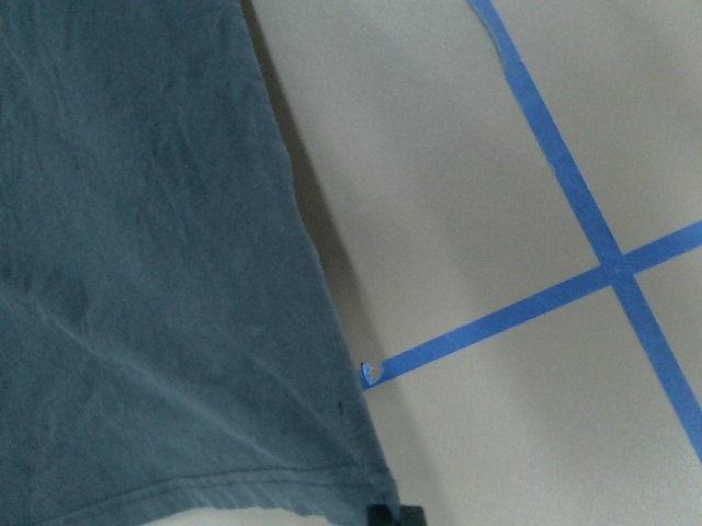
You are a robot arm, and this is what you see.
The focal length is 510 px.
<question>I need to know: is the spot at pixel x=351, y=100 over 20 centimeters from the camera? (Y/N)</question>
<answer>Y</answer>
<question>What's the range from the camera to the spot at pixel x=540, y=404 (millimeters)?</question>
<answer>approximately 238 millimeters</answer>
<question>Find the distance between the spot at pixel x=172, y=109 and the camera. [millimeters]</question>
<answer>approximately 255 millimeters</answer>
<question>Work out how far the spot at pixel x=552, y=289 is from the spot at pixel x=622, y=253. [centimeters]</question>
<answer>approximately 3.4 centimeters</answer>
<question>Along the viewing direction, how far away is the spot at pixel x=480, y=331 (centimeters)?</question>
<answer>approximately 24.4 centimeters</answer>
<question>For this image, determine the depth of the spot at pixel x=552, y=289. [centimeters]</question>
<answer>approximately 23.4 centimeters</answer>
